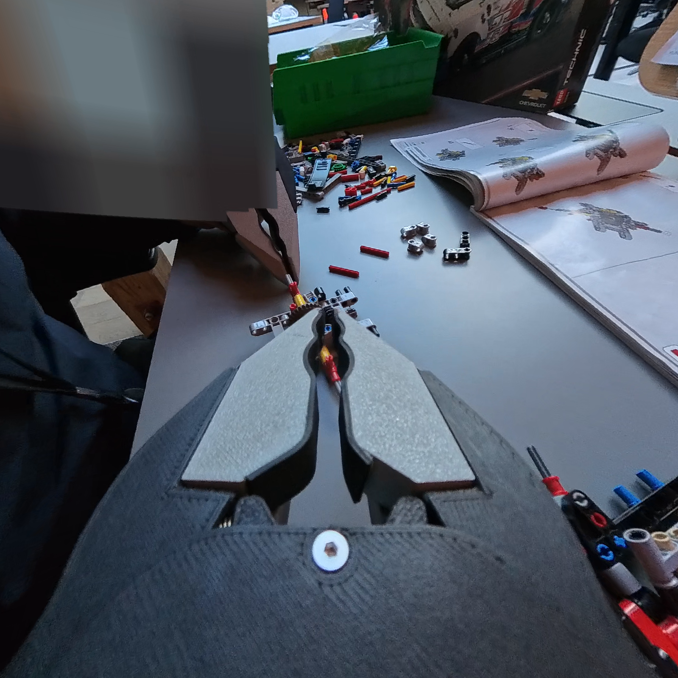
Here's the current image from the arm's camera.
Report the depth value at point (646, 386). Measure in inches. 7.3 in
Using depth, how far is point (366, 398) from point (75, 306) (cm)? 200.0 cm
